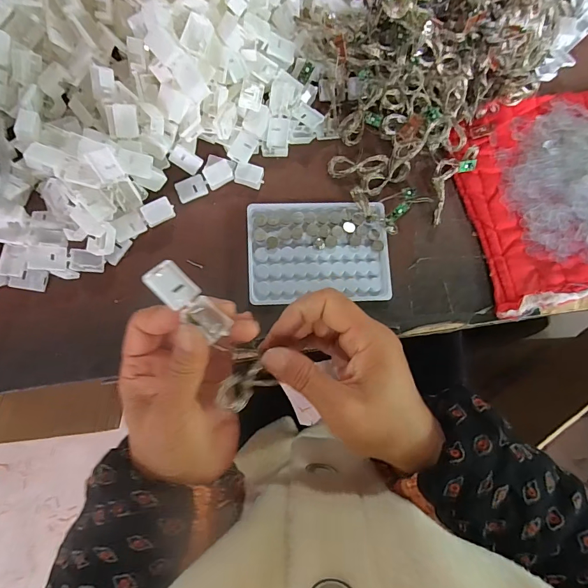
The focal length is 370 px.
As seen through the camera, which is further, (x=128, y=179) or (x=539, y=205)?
(x=539, y=205)

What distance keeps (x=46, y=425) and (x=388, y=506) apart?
0.828 meters

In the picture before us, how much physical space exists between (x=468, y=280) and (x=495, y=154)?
0.439 feet

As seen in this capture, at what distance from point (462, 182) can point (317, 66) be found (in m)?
0.182

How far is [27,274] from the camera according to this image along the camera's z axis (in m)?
0.322

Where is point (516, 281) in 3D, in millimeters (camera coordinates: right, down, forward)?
(213, -12, 358)

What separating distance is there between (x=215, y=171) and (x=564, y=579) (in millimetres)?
393

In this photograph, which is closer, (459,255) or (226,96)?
(226,96)

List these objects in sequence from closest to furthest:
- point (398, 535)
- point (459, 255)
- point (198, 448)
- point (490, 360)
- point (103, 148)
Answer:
point (398, 535)
point (198, 448)
point (103, 148)
point (459, 255)
point (490, 360)

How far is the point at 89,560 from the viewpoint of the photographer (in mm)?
230

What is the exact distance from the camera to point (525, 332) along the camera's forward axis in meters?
0.819

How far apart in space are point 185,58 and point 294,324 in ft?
0.757

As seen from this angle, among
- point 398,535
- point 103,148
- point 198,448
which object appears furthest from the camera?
point 103,148

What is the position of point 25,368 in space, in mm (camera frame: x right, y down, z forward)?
(-235, 65, 327)

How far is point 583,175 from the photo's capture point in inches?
14.37

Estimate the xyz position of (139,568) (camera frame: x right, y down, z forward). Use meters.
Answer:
(-0.093, 0.165, 0.226)

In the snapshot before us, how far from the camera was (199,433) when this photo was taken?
0.230 meters

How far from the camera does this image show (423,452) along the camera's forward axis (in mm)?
225

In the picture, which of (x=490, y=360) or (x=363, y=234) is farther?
(x=490, y=360)

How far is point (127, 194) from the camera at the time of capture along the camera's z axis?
324 mm

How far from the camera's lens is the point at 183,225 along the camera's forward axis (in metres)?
0.348

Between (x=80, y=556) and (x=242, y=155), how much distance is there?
0.320m

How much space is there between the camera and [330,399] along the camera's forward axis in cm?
22.5
